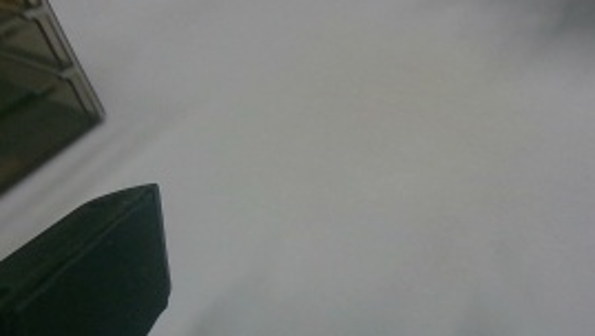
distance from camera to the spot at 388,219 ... 22 centimeters.
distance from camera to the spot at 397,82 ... 30 centimeters.
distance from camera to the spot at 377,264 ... 20 centimeters.
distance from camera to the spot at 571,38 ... 32 centimeters.
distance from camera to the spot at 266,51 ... 34 centimeters.
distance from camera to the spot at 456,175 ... 24 centimeters.
